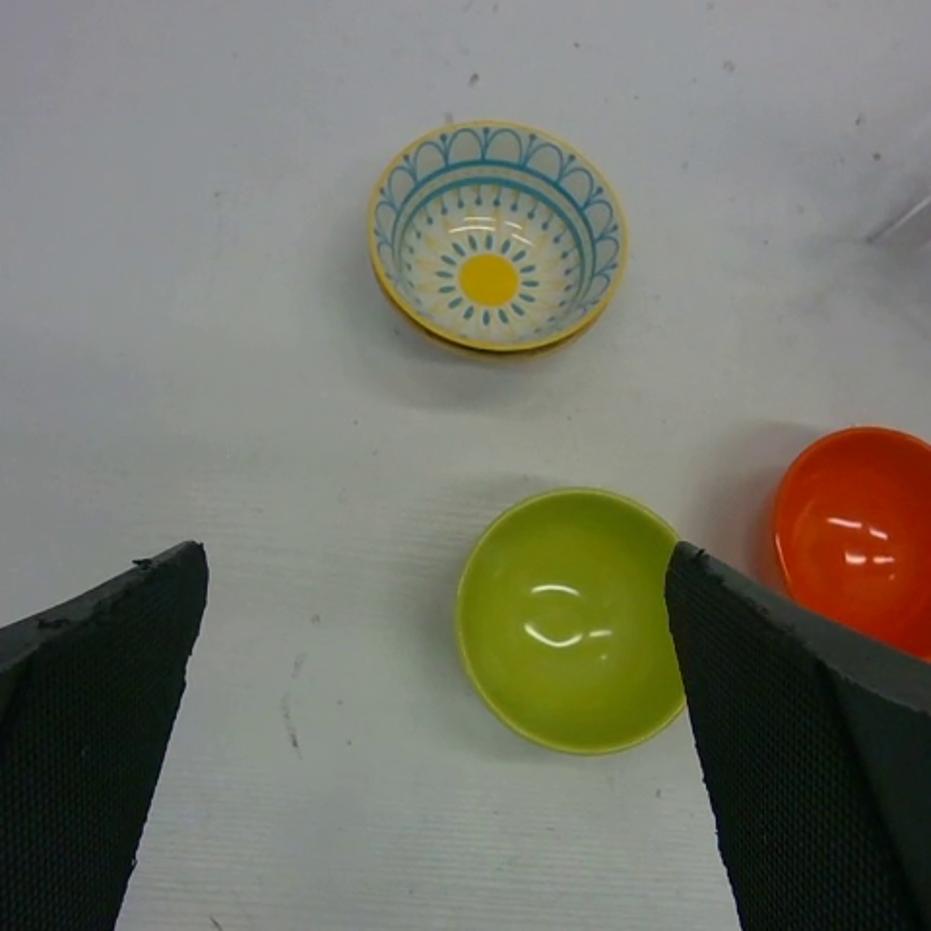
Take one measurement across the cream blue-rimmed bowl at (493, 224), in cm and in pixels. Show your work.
Actual size ≈ 12.0 cm
Edge pixels: (369, 237), (625, 237)
Size in pixels = 625 - 369 = 256 px
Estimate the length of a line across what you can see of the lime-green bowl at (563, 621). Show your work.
Actual size ≈ 11.1 cm
Edge pixels: (561, 489), (574, 751)
Size in pixels = √((574 - 561)² + (751 - 489)²) = 262 px
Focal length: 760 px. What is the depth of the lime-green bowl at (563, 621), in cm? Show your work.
Distance = focal length · actual size / size in pixels = 760 · 11.1 / 262 = 32.2 cm
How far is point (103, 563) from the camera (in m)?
0.354
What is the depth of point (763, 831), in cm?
10.2
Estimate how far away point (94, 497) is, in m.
0.361
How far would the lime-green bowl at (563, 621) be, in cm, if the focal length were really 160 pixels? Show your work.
Distance = focal length · actual size / size in pixels = 160 · 11.1 / 262 = 6.8 cm
